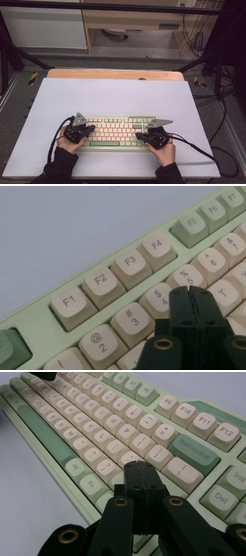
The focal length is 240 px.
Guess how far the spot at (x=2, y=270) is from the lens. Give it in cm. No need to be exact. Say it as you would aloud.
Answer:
Nineteen centimetres
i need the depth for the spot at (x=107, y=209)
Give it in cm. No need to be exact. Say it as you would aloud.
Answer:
Twenty-two centimetres
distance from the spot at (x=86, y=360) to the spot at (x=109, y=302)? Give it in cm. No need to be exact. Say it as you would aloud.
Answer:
Three centimetres
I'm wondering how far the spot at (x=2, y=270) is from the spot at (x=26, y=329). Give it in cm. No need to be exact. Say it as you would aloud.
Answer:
Eight centimetres
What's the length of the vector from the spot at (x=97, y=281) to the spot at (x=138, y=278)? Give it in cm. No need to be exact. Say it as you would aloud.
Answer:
Two centimetres
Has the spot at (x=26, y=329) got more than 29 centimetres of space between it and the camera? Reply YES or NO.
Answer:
NO
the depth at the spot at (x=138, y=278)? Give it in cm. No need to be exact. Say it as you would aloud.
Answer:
Thirteen centimetres
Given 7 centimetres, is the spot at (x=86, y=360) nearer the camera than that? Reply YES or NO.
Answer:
NO
